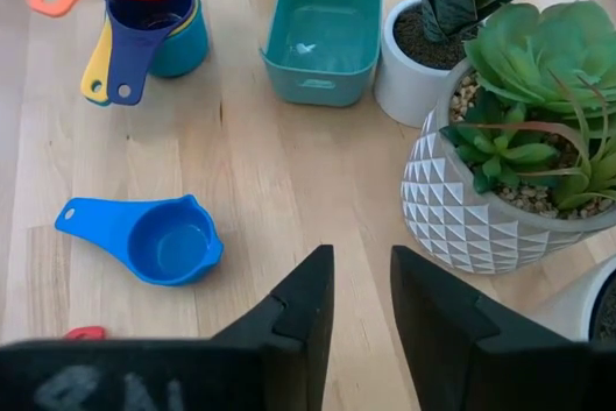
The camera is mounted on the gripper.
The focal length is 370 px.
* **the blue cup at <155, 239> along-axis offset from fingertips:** 17.1 centimeters.
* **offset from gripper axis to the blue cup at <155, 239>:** Left: 15.1 centimeters; down: 7.7 centimeters.
